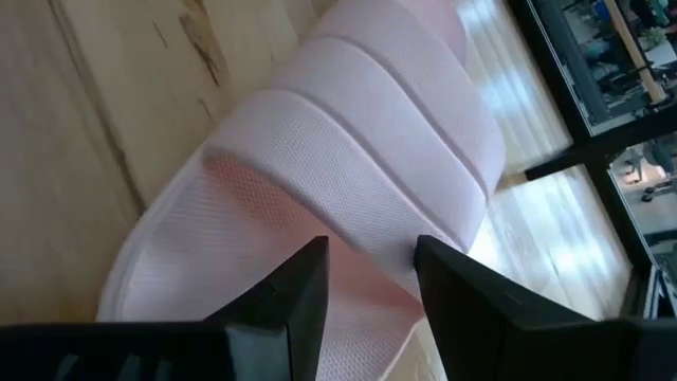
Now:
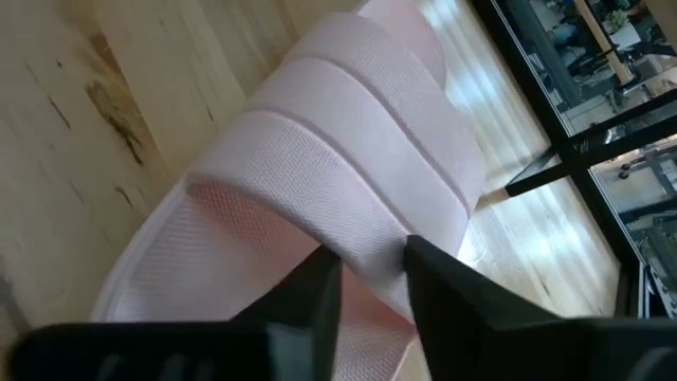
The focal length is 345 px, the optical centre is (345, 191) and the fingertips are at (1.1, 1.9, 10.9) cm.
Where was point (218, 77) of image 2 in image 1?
[279, 25]
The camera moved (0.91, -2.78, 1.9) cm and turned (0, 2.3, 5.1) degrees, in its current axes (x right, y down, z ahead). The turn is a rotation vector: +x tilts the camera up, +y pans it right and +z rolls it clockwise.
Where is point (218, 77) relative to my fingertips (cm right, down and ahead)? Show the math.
Same point in image 1: (279, 25)
Lens distortion: small
Corrected for the turn = (279, 25) rotated by (0, -2.3, -5.1) degrees = (250, 31)
Disparity in y = 31 - 77 = -46 px
Pixels from centre = 31 - 191 = -160 px
Depth = (focal length * move down - pixels from centre * move ahead) / disparity = (345 * (-2.78) - (-160) * 1.9) / (-46) = (-959.1 - (-304)) / (-46) = -655.1 / (-46) = 14.2 cm
Right of the camera = (x - centre x) * depth / focal length = (218 - 345) * 14.2 / 345 = -5.2 cm
Down from the camera = (y - centre y) * depth / focal length = (77 - 191) * 14.2 / 345 = -4.7 cm
From the fingertips = (right, down, depth) - fingertips = (-5.2, -4.7, 14.2) - (1.1, 1.9, 10.9) = (-6.3, -6.6, 3.3) cm
Between the fingers? no
